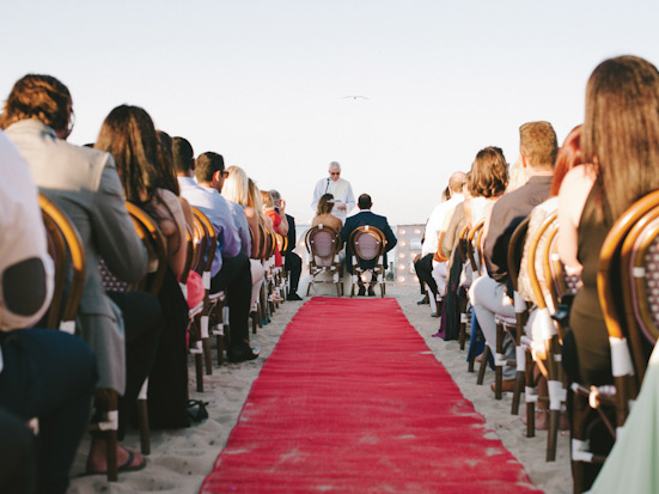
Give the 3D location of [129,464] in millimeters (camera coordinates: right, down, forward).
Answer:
(-760, 828, 2868)

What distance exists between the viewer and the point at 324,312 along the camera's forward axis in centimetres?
918

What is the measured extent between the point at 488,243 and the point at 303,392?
54.2 inches

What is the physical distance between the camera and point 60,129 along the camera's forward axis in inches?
100

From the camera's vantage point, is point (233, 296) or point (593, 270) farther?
point (233, 296)

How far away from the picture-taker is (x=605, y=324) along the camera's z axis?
2.11m

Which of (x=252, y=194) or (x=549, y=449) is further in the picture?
(x=252, y=194)

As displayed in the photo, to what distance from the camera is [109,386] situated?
8.00ft

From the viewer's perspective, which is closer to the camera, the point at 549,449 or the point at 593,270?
the point at 593,270

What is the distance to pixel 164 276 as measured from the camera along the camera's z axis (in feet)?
10.9

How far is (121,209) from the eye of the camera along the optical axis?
247 cm

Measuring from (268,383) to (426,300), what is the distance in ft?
20.1

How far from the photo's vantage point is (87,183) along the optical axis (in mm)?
2409

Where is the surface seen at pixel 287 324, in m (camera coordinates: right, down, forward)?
(-0.44, 0.81, 7.85)

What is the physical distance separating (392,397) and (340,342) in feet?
7.44

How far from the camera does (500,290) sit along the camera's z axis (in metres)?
4.10

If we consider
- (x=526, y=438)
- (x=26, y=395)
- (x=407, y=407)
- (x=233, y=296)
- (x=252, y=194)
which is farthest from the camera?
(x=252, y=194)

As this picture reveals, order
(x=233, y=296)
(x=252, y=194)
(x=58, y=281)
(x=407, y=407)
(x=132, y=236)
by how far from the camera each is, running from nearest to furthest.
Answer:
(x=58, y=281)
(x=132, y=236)
(x=407, y=407)
(x=233, y=296)
(x=252, y=194)

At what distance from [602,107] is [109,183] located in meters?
1.52

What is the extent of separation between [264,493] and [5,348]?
1.23 metres

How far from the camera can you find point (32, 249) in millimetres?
1649

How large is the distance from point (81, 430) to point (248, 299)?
3.65 metres

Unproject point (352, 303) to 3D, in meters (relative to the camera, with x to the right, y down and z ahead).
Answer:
(0.32, 0.79, 10.58)
